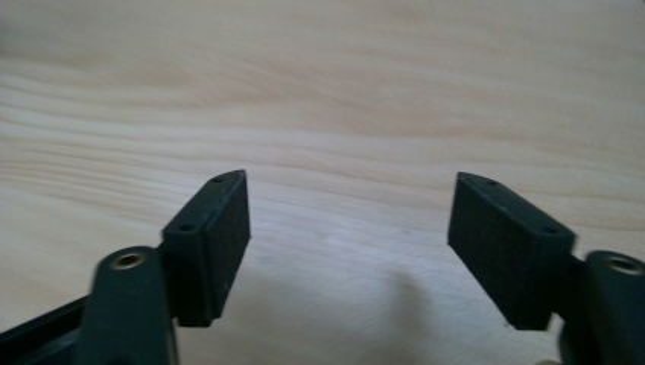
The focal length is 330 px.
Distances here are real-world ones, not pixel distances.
Q: distance the point at [189, 349] and the point at [250, 134]
Tell me briefly.
A: ~93 mm
Q: More than 300 mm between the camera and the point at [446, 344]? Yes or no?
A: No.
Q: Between the point at [378, 221] and the point at [604, 158], what's the distance? Tell me briefly.
A: Just about 121 mm.
Q: Tell me the distance between the camera and the point at [381, 84]. Tell me briefly.
A: Its depth is about 183 mm.
Q: Say whether the point at [250, 134] is located less than 100 mm from the camera that shot this. Yes or no?
A: No.
Q: does the camera sit more than 60 mm from the point at [378, 221]
Yes or no?
A: Yes.
Q: From the camera, how far is the point at [604, 158]? Tell me briefly.
A: It's roughly 160 mm from the lens.
Q: Give me the range from the camera to the point at [34, 307]. Tell me briefly.
A: About 111 mm from the camera.
